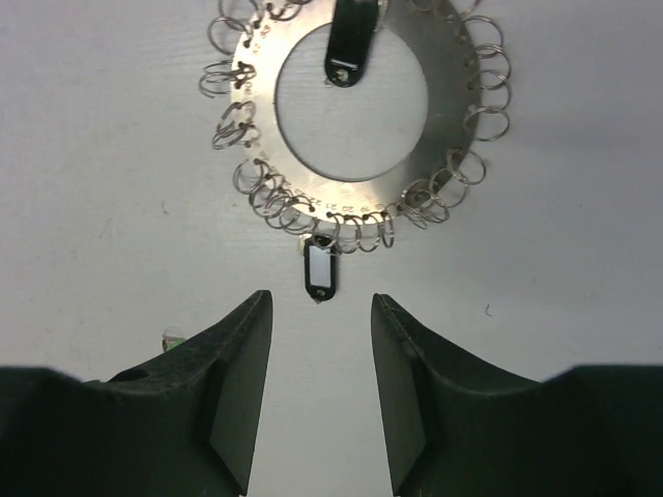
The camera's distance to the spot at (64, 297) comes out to 34 cm.
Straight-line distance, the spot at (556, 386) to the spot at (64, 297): 40 cm.
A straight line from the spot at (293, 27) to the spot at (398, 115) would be 7 cm long.
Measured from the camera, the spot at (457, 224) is 24 cm away.
